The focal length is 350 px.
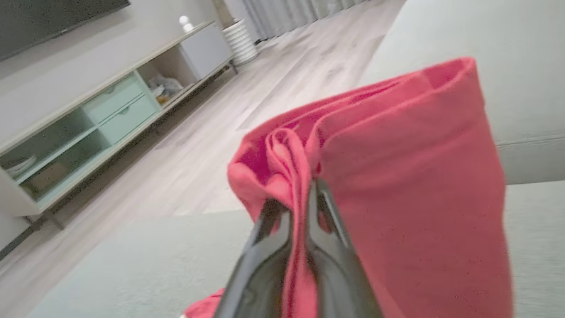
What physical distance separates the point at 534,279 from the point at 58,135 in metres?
2.362

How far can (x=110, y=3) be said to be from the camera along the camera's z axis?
2479mm

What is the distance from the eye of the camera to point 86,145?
2143mm

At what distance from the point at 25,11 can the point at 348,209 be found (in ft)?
8.464

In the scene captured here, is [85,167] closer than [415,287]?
No

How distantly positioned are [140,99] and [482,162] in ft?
7.943

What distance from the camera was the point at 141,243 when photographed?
0.547m

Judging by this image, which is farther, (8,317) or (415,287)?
(8,317)

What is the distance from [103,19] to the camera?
2506 millimetres

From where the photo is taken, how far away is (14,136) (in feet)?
6.008

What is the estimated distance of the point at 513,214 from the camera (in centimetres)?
28.5

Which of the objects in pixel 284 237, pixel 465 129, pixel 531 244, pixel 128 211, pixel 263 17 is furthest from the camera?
pixel 263 17

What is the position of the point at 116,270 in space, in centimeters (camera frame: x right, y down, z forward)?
(-23.9, 16.1, 50.8)

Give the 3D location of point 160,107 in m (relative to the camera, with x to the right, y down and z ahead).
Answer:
(-0.832, -0.350, 2.412)

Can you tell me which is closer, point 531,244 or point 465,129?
point 465,129

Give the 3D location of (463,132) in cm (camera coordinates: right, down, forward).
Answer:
(6.4, -0.9, 12.2)

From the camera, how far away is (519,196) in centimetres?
30.4

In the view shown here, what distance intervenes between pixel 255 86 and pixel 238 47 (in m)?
0.954

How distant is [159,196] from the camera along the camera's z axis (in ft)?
5.414

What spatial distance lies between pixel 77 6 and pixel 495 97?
259.7cm

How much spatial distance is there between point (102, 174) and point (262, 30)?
8.017ft

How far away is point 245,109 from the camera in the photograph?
2.164 meters

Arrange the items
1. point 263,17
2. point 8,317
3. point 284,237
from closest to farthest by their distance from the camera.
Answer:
point 284,237 < point 8,317 < point 263,17
